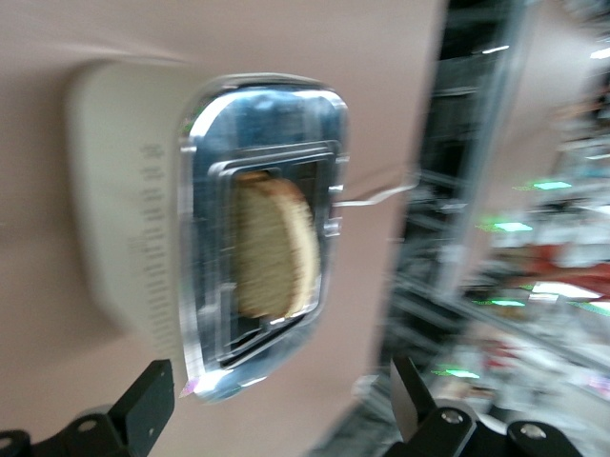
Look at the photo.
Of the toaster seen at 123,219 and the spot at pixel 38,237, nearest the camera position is the toaster seen at 123,219.
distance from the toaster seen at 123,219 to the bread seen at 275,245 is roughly 112 millimeters
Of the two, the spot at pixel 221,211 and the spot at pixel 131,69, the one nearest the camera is the spot at pixel 221,211.
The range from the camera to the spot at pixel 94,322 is 377 millimeters.
